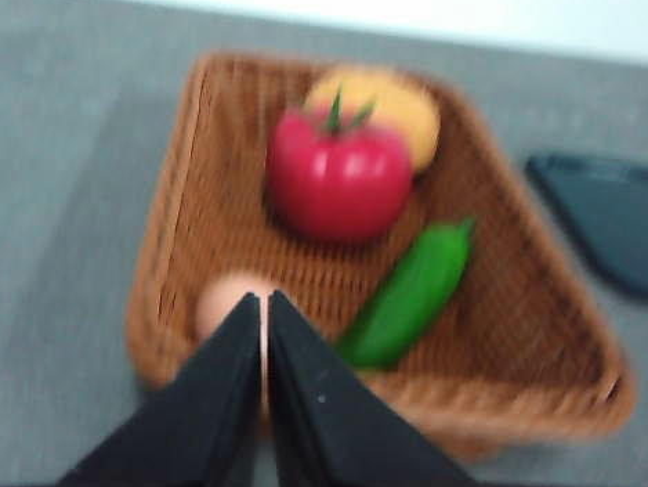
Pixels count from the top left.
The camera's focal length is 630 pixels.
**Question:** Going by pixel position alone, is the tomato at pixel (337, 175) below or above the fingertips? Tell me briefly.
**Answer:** In the frame, the tomato at pixel (337, 175) is above the fingertips.

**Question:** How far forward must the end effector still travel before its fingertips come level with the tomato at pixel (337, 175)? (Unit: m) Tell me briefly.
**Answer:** Close to 0.200 m.

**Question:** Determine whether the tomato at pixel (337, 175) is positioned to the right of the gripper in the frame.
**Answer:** Yes.

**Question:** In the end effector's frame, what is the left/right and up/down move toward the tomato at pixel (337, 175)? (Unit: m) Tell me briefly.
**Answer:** Move 0.037 m right and 0.051 m down.

